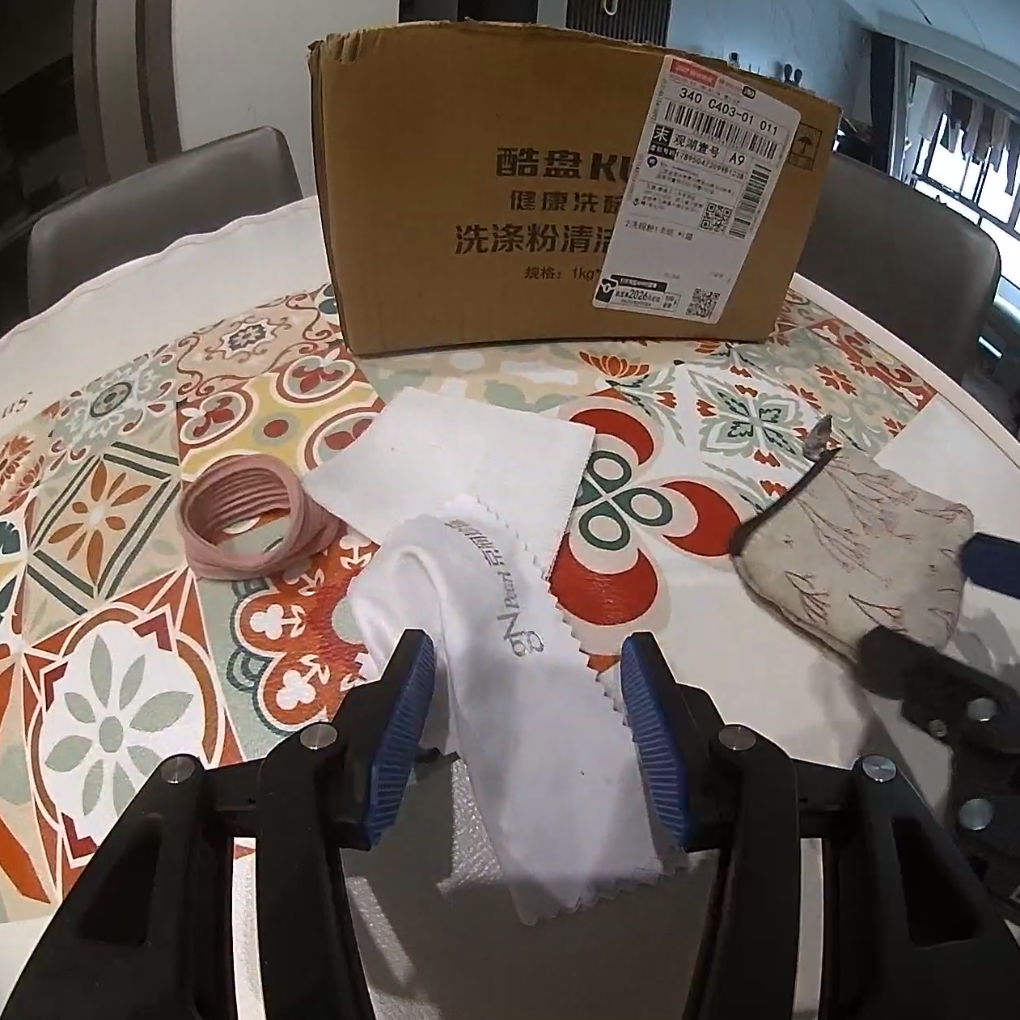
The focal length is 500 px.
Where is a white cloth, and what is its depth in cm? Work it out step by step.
Pixel: (432, 448)
Edge pixels: (339, 454), (572, 502)
Span in pixels = √((572 - 339)² + (502 - 454)²) = 238 px
True span ≈ 7.9 cm
Depth = focal length × true span / span in pixels = 500 × 7.9 / 238 = 16.6 cm
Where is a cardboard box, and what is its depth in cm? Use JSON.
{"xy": [450, 134], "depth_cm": 13.9}
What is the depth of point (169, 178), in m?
0.353
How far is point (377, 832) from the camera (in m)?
0.065
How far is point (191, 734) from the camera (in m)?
0.103
